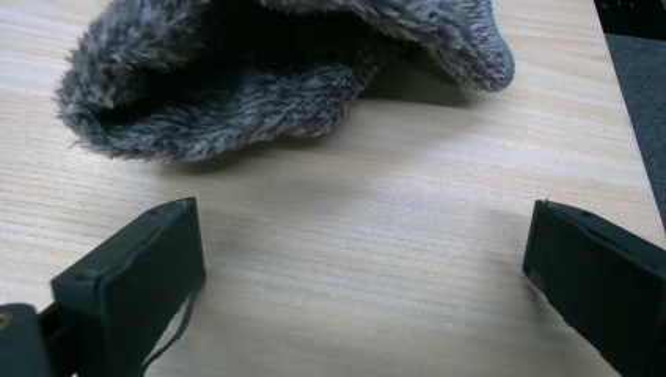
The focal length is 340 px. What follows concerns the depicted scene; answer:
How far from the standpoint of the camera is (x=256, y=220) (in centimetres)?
10.4

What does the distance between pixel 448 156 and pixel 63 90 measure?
108 millimetres

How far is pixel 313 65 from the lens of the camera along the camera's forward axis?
100 mm

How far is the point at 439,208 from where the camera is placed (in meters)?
0.11

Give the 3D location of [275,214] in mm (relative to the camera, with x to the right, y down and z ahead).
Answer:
(-17, 8, 105)

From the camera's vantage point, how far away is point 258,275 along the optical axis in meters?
0.10

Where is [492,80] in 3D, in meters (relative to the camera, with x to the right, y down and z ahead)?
(0.051, -0.034, 0.108)

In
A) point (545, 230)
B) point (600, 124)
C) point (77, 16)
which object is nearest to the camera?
point (545, 230)

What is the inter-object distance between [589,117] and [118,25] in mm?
150

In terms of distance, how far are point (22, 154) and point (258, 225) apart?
0.277 feet

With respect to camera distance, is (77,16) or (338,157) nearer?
(338,157)

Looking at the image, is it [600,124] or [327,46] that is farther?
[600,124]

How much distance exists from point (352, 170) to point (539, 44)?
10.2 cm

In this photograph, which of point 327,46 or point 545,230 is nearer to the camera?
point 545,230

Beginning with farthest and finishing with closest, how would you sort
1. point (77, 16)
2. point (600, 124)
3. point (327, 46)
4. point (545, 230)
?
point (77, 16) → point (600, 124) → point (327, 46) → point (545, 230)

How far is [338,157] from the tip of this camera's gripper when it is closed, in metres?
0.02

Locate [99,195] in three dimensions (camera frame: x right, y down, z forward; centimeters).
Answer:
(-7.3, 0.2, 10.7)

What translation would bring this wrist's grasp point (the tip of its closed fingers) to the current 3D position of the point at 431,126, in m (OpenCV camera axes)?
(0.026, -0.029, 0.010)

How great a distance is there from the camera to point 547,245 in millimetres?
78

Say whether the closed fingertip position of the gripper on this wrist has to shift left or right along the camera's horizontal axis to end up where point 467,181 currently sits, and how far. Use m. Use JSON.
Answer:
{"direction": "right", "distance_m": 0.036}

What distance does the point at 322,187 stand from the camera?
110mm

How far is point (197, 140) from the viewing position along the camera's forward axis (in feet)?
0.31

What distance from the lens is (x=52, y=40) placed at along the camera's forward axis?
13.8 cm

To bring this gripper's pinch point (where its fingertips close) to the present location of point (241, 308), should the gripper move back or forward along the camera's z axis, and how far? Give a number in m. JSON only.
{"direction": "back", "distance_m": 0.020}

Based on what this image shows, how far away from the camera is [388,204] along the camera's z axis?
4.23 inches

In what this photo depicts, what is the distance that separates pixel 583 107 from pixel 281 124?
0.12m
